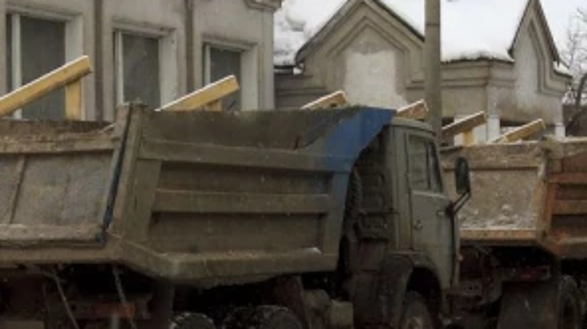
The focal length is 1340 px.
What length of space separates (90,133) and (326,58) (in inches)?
745

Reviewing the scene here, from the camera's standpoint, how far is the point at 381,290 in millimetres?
11606

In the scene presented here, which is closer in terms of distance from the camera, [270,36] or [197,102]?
[197,102]

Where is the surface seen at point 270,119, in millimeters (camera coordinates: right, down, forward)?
(-172, -336, 10079)

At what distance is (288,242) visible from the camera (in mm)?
10162

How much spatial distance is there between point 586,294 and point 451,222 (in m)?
3.39

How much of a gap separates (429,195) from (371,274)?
136 centimetres

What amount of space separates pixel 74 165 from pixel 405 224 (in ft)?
14.2

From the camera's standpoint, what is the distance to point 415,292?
1235 centimetres

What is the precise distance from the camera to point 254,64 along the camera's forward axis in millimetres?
22955

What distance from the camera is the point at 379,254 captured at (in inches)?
466

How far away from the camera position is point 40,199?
852 centimetres

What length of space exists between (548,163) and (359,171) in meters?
3.65

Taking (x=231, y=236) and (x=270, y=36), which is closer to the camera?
(x=231, y=236)

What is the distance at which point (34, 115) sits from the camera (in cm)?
1877

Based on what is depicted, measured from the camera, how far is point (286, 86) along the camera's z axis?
27106mm

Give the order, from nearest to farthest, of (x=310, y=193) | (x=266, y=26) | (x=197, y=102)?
(x=310, y=193) → (x=197, y=102) → (x=266, y=26)

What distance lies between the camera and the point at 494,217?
48.6ft

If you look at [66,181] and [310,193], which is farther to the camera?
[310,193]

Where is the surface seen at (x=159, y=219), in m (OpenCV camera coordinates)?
(-0.86, 0.35, 8.63)

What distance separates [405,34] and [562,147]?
12.4 m

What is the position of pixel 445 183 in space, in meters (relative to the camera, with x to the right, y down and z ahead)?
(1.57, 0.19, 13.87)

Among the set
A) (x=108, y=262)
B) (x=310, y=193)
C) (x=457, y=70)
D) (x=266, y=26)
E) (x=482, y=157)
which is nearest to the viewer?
(x=108, y=262)
